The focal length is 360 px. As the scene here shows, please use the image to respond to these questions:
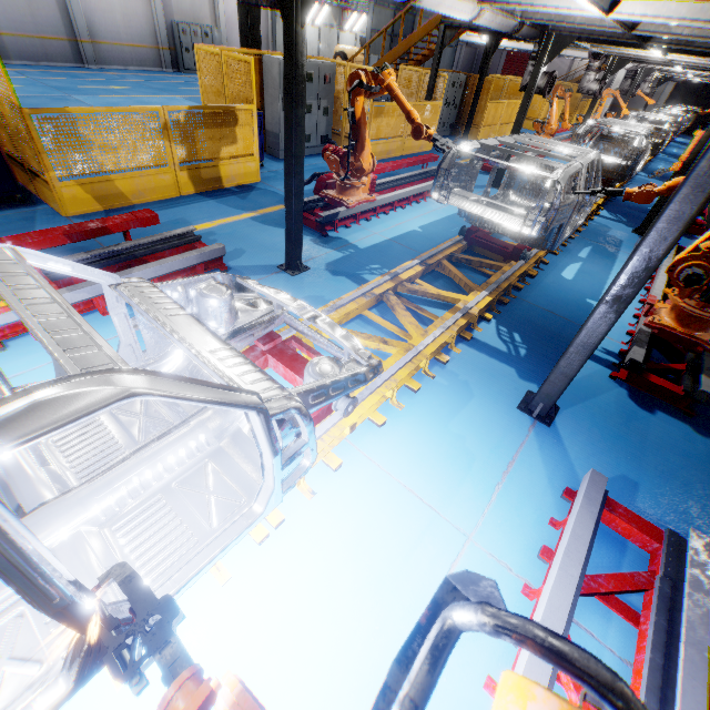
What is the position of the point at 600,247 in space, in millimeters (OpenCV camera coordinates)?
(5405, -2355, 7809)

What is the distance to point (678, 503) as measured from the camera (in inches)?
127

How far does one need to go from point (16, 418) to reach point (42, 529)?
1.51m

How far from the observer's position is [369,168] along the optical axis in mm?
6395

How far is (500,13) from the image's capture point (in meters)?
6.37

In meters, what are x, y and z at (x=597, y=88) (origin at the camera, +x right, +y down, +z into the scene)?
(9.09, -10.01, 13.31)

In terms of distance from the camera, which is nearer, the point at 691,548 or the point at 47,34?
the point at 691,548

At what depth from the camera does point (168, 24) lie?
19.9 metres

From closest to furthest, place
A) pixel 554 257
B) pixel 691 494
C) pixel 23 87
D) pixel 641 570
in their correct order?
pixel 641 570 < pixel 691 494 < pixel 554 257 < pixel 23 87

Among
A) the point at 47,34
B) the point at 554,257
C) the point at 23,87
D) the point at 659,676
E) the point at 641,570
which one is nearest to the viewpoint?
the point at 659,676

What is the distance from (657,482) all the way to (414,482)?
2376mm

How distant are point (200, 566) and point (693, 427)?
16.6 ft

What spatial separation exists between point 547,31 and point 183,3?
22.1 m

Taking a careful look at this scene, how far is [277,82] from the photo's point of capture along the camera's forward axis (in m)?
8.86

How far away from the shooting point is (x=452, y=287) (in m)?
5.68

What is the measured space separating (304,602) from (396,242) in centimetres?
589

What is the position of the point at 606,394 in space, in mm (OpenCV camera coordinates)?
(2981, 467, 4211)

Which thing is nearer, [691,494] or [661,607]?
[661,607]

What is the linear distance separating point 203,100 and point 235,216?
3981mm

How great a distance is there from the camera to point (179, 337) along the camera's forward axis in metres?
2.06

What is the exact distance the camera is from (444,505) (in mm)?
2936

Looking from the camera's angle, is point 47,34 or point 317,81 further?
point 47,34

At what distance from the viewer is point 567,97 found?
13094 mm
